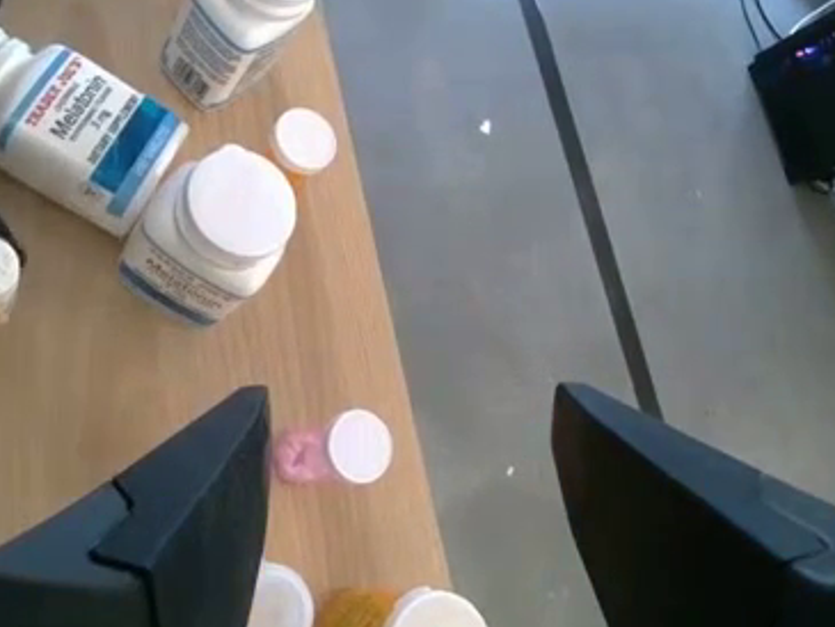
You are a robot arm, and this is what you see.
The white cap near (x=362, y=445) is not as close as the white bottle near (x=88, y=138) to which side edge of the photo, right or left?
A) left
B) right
A)
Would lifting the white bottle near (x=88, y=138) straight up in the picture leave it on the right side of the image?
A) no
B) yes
A)
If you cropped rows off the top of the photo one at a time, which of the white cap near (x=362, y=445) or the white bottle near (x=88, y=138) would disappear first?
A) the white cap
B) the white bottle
B)
